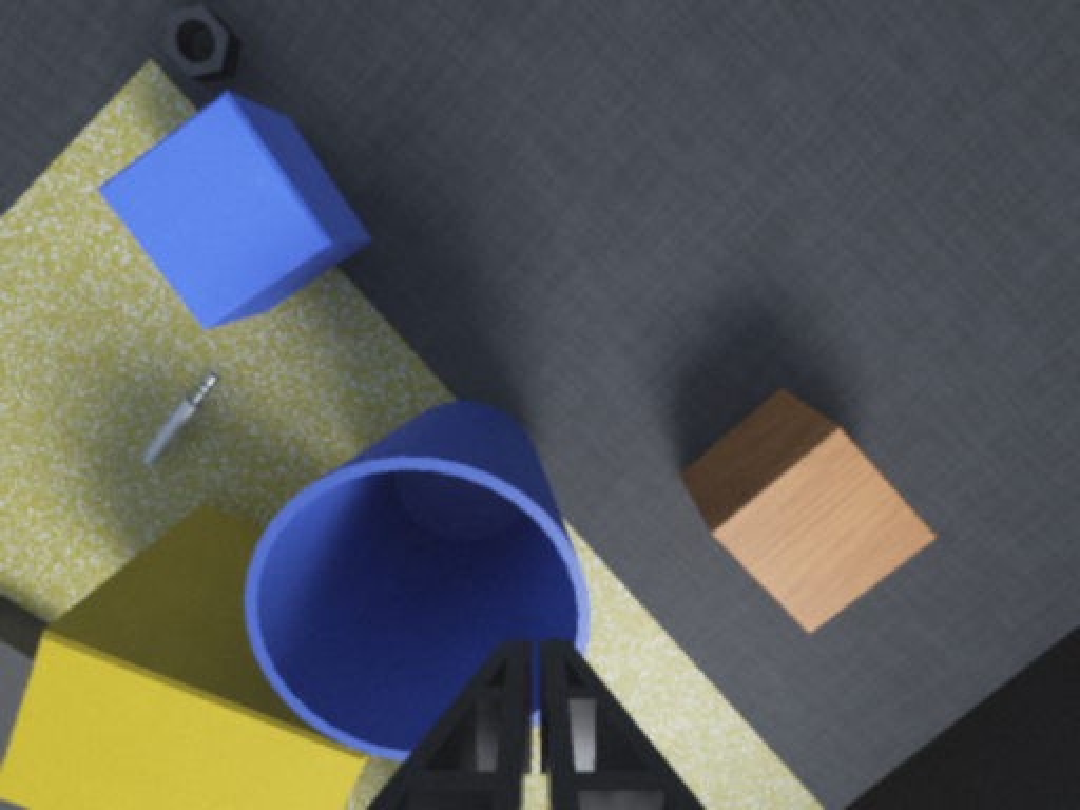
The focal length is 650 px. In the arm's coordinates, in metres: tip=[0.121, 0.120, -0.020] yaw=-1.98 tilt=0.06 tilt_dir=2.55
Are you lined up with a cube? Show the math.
Cube: pixel (802, 509)
Spot straight below the gripper: (538, 508)
Offset right in the image ≈ 0.083 m
Offset up in the image ≈ -0.014 m
Image right, in the arm's axes = (cos(yaw), sin(yaw)) = (cos(-1.98), sin(-1.98)) = (-0.398, -0.917)
Image up, in the arm's axes = (-sin(yaw), cos(yaw)) = (0.917, -0.398)
Move = offset right × image right + offset up × image up = 0.083 × (-0.398, -0.917) + (-0.014) × (0.917, -0.398) = (-0.046, -0.071) m
Target = tip + move = (0.121, 0.120) + (-0.046, -0.071) = (0.075, 0.049) m
Length of the move = √((-0.046)² + (-0.071)²) = 0.085 m
Lined up (within 0.02 m)? 0.085 ≥ 0.02, so no
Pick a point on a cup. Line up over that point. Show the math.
Cup: pixel (412, 576)
Spot straight below the gripper: (538, 508)
Offset right in the image ≈ -0.045 m
Offset up in the image ≈ -0.049 m
Image right, in the arm's axes = (cos(yaw), sin(yaw)) = (cos(-1.98), sin(-1.98)) = (-0.398, -0.917)
Image up, in the arm's axes = (-sin(yaw), cos(yaw)) = (0.917, -0.398)
Move = offset right × image right + offset up × image up = -0.045 × (-0.398, -0.917) + (-0.049) × (0.917, -0.398) = (-0.027, 0.061) m
Target = tip + move = (0.121, 0.120) + (-0.027, 0.061) = (0.094, 0.181) m
Length of the move = √((-0.027)² + 0.061²) = 0.067 m
Already lined up (within 0.02 m)? 0.067 ≥ 0.02, so no
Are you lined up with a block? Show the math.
Block: pixel (235, 211)
Spot straight below the gripper: (538, 508)
Offset right in the image ≈ -0.087 m
Offset up in the image ≈ 0.076 m
Image right, in the arm's axes = (cos(yaw), sin(yaw)) = (cos(-1.98), sin(-1.98)) = (-0.398, -0.917)
Image up, in the arm's axes = (-sin(yaw), cos(yaw)) = (0.917, -0.398)
Move = offset right × image right + offset up × image up = -0.087 × (-0.398, -0.917) + 0.076 × (0.917, -0.398) = (0.104, 0.050) m
Target = tip + move = (0.121, 0.120) + (0.104, 0.050) = (0.225, 0.170) m
Length of the move = √(0.104² + 0.050²) = 0.115 m
Lined up (within 0.02 m)? 0.115 ≥ 0.02, so no
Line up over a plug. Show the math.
Plug: pixel (178, 422)
Spot straight below the gripper: (538, 508)
Offset right in the image ≈ -0.137 m
Offset up in the image ≈ -0.001 m
Image right, in the arm's axes = (cos(yaw), sin(yaw)) = (cos(-1.98), sin(-1.98)) = (-0.398, -0.917)
Image up, in the arm's axes = (-sin(yaw), cos(yaw)) = (0.917, -0.398)
Move = offset right × image right + offset up × image up = -0.137 × (-0.398, -0.917) + (-0.001) × (0.917, -0.398) = (0.054, 0.126) m
Target = tip + move = (0.121, 0.120) + (0.054, 0.126) = (0.175, 0.246) m
Length of the move = √(0.054² + 0.126²) = 0.137 m
Already lined up (within 0.02 m)? 0.137 ≥ 0.02, so no
